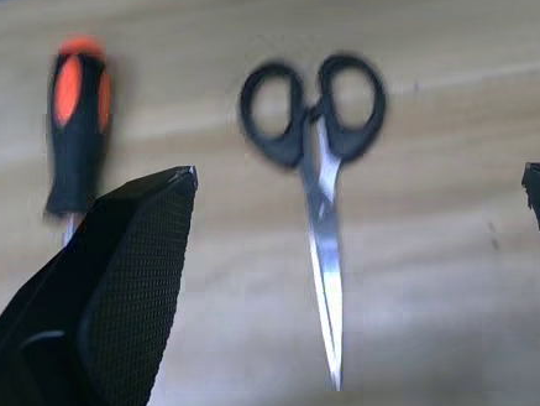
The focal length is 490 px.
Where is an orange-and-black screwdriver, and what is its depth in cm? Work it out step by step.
Location: (78, 128)
Edge pixels: (48, 129), (108, 131)
Size in the image = sqrt((108 - 48)**2 + (131 - 129)**2) = 60 px
Physical size ~ 2.6 cm
Distance from the camera = focal length * physical size / size in the image = 490 * 2.6 / 60 = 21.2 cm
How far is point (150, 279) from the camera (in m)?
0.077
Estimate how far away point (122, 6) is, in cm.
26.8
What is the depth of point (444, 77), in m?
0.232
